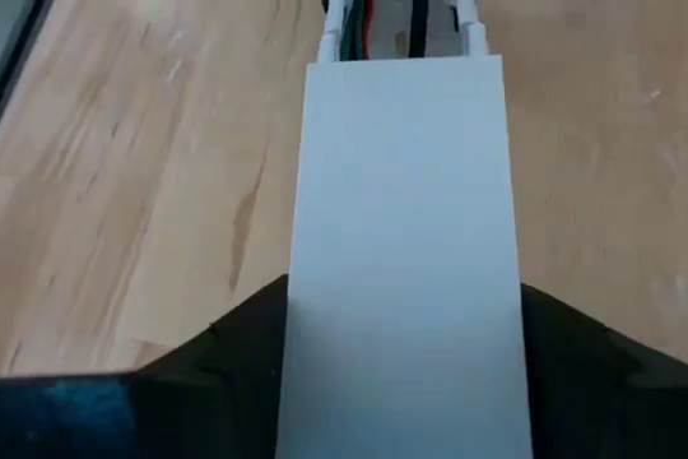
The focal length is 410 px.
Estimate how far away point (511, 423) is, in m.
0.074
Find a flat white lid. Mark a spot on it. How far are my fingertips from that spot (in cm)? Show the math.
Where the fingertips would meet: at (400, 301), depth ≈ 10.9 cm
Flat white lid: at (401, 191), depth ≈ 8.9 cm
Ahead = object depth - fingertip depth = 8.9 - 10.9 = -2.0 cm
Right of the fingertips ≈ -0.2 cm
Down from the fingertips ≈ -2.7 cm
Distance = √(ahead² + right² + down²) = √((-2.0)² + (-0.2)² + (-2.7)²) = 3.4 cm
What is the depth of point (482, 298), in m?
0.080
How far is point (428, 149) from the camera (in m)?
0.092
